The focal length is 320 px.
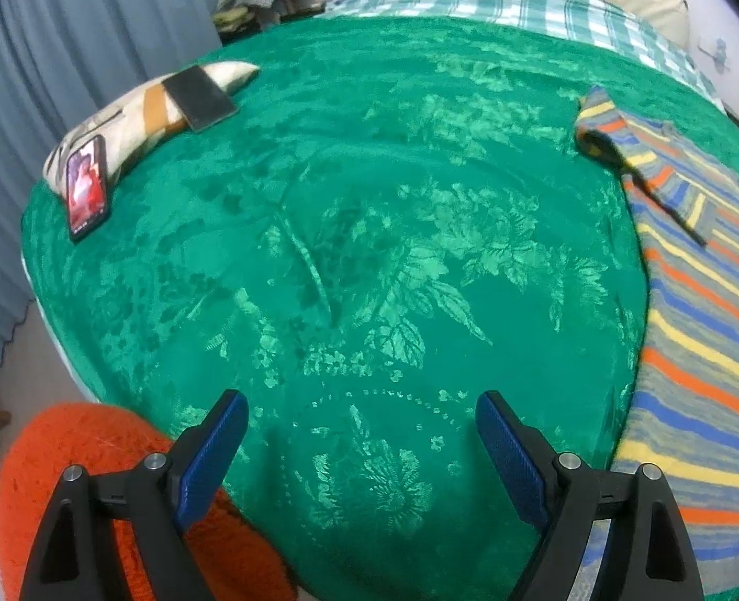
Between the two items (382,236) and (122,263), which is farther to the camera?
(122,263)

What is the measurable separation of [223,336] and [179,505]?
117mm

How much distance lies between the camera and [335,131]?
10.01 inches

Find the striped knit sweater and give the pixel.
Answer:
(704, 325)

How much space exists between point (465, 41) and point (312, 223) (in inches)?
20.79

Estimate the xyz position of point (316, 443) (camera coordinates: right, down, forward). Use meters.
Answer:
(-0.023, 0.063, 0.131)

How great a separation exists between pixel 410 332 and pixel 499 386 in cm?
4.8

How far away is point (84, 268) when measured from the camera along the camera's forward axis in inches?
8.84

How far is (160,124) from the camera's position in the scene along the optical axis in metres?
0.33

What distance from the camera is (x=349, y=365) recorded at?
145 millimetres

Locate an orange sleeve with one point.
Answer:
[76,437]

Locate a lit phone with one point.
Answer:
[86, 186]

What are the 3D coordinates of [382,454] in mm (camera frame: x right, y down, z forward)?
(6, 65, 124)

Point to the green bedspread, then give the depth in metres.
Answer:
[364, 220], 0.190 metres

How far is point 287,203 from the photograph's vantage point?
0.683ft

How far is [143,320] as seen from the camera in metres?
0.18

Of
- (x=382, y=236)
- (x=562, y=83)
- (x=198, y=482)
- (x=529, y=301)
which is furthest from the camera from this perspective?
(x=562, y=83)

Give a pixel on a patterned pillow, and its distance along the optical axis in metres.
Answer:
(150,111), 0.333 metres

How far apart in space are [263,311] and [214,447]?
0.314 feet

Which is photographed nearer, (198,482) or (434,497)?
(198,482)

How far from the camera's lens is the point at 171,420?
14.2 cm

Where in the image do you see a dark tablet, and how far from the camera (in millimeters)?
(199, 98), 341 millimeters

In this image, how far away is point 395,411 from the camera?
13.1 centimetres
